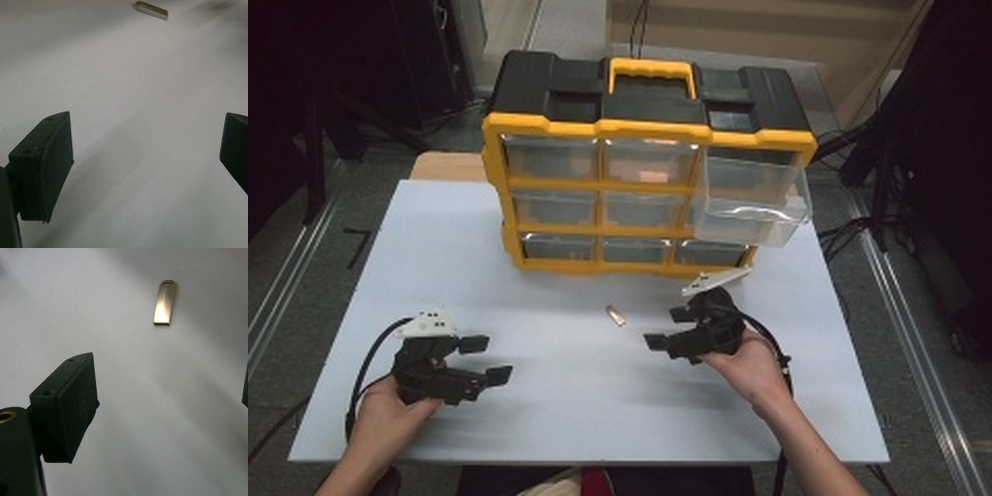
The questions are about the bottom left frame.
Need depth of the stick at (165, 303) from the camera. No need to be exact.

0.17m.

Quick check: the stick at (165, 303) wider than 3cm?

No.

